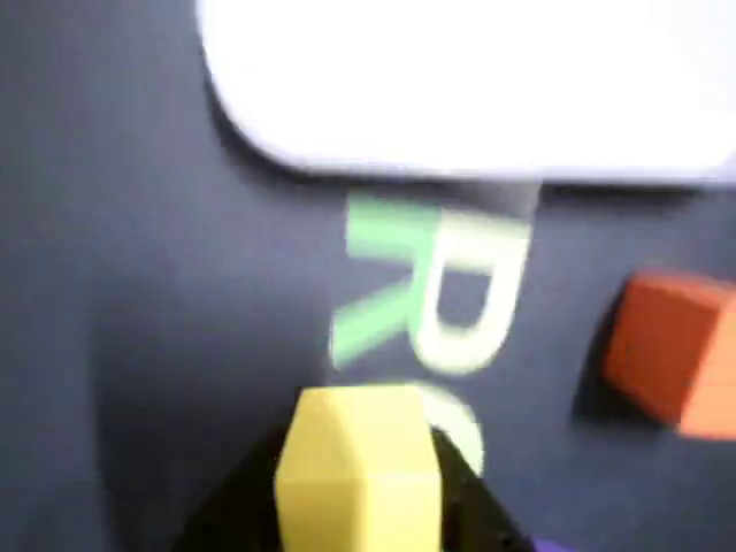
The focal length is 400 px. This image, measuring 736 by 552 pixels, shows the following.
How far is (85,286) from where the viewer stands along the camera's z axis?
0.09m

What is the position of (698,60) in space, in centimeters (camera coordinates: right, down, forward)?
(6.9, -4.6, 8.1)

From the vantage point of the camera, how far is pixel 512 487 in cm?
11.2

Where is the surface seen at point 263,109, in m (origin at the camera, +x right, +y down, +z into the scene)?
(-0.020, -0.034, 0.078)

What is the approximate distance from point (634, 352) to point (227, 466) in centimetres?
10.7

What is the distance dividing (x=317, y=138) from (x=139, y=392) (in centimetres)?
7.5

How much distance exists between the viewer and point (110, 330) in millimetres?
94

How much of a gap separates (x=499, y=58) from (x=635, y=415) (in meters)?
0.10

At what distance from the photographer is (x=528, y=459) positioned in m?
0.11

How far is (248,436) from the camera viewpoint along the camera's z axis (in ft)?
0.34

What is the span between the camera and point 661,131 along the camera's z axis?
0.274 feet

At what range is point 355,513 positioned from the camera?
0.08 meters

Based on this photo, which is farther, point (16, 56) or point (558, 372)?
point (558, 372)

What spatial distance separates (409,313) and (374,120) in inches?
1.75

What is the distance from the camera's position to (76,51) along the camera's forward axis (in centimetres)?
7.7

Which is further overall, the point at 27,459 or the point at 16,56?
the point at 27,459

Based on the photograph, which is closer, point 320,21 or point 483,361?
point 320,21

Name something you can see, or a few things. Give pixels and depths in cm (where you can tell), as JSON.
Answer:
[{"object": "orange block", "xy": [667, 355], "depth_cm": 8.6}, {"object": "yellow block", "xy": [357, 472]}, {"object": "tray", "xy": [482, 104], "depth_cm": 8.0}]
